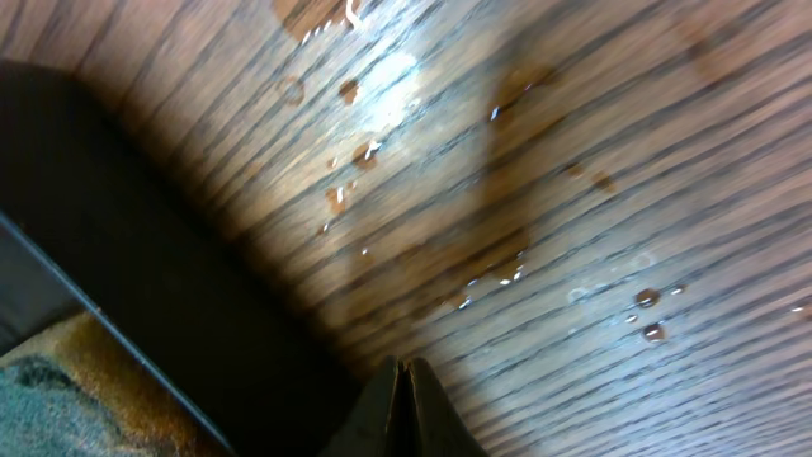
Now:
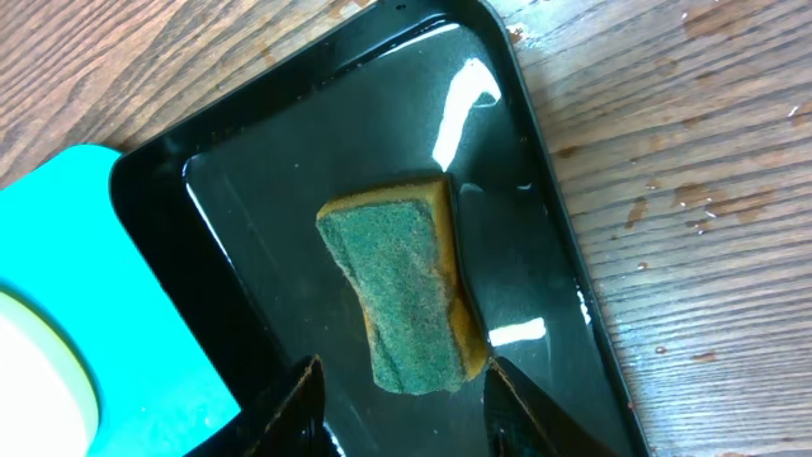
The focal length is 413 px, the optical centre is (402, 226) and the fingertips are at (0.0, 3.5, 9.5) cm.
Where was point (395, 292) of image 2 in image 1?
out of view
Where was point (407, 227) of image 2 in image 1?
[32, 406]
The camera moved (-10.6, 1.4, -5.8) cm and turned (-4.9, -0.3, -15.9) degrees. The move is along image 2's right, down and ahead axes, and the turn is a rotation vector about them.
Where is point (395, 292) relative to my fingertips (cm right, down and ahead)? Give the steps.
Same point in image 1: out of view, so can't triangulate
Depth by eye ≈ 18.0 cm
Right of the camera = (x - centre x) × depth / focal length = (395 - 402) × 18.0 / 413 = -0.3 cm
Down from the camera = (y - centre y) × depth / focal length = (292 - 226) × 18.0 / 413 = 2.9 cm
From the fingertips = (right, down, depth) - fingertips = (-0.3, 2.9, 18.0) - (0.0, 3.5, 9.5) = (-0.3, -0.6, 8.5) cm
If I closed now, would that point be between the fingertips? no
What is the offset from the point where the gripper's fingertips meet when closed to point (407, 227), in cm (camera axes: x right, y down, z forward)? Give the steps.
Same point in image 1: (32, 406)
Lens distortion: small
Without the rotation = (32, 406) rotated by (4.9, 0.3, 15.9) degrees = (15, 262)
Disparity in x = 15 - 407 = -392 px
Pixels from centre = 15 - 402 = -387 px
Depth = (focal length × move right - pixels from centre × move ahead) / disparity = (413 × (-10.6) - (-387) × (-5.8)) / (-392) = (-4377.8 - 2244.6) / (-392) = -6622.4 / (-392) = 16.9 cm
Right of the camera = (x - centre x) × depth / focal length = (407 - 402) × 16.9 / 413 = 0.2 cm
Down from the camera = (y - centre y) × depth / focal length = (227 - 226) × 16.9 / 413 = 0.0 cm
From the fingertips = (right, down, depth) - fingertips = (0.2, 0.0, 16.9) - (0.0, 3.5, 9.5) = (0.2, -3.5, 7.4) cm
If I closed now, would that point be between the fingertips? no
